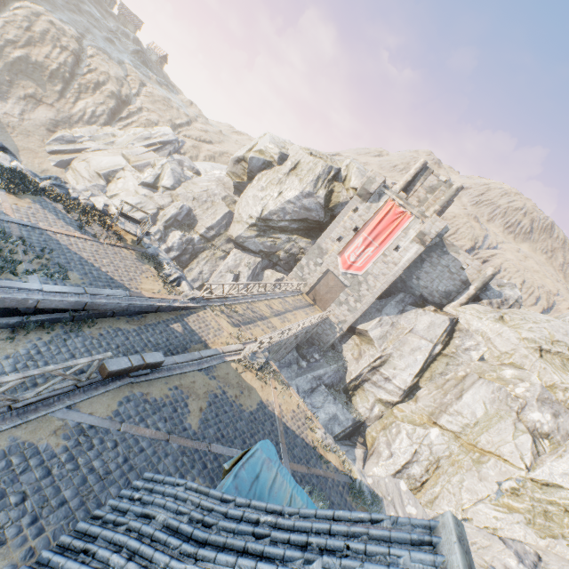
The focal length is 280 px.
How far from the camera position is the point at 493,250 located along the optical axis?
203 feet

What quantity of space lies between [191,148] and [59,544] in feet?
199

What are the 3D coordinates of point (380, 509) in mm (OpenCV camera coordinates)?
(4044, 9537, 12039)

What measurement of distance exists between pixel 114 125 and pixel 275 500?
5713cm

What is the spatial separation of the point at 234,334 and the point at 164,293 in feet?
13.8

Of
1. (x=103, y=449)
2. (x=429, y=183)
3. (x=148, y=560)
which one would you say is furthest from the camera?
(x=429, y=183)

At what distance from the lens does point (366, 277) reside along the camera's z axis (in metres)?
30.2

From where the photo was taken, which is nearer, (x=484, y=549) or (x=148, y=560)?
(x=148, y=560)

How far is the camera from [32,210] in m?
12.7

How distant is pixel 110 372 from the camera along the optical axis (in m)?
8.51

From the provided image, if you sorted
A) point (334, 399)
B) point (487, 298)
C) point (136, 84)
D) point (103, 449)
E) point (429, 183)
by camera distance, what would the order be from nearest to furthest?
point (103, 449) < point (334, 399) < point (487, 298) < point (429, 183) < point (136, 84)

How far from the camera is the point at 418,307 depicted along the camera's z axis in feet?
99.5

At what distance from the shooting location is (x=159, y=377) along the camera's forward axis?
33.0ft

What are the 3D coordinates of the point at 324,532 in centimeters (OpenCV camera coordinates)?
(41, 250, 287)

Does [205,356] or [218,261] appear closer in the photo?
[205,356]

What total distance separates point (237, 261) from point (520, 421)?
29.2m

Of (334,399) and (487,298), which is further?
(487,298)

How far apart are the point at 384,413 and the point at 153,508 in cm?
2615

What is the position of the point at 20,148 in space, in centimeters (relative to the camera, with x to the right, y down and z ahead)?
(-3080, -1589, 3312)

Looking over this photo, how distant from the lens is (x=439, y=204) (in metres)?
31.7

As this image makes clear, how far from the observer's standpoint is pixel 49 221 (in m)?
12.9

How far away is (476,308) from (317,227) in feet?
61.2

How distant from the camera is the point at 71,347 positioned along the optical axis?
33.2 ft
